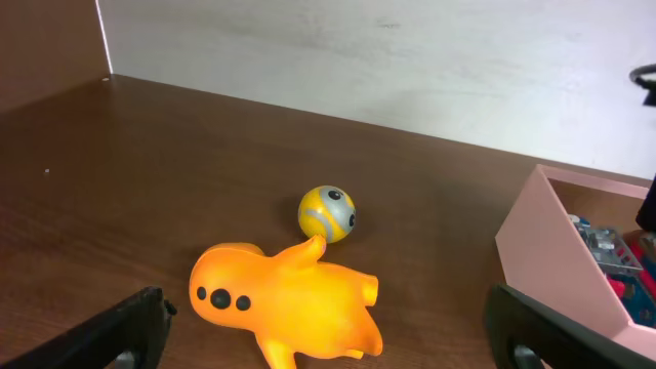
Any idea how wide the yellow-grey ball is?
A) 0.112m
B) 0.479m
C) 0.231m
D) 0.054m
D)
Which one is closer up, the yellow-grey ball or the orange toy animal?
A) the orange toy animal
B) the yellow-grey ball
A)
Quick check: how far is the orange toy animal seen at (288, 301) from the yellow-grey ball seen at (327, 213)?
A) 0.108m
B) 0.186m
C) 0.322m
A)
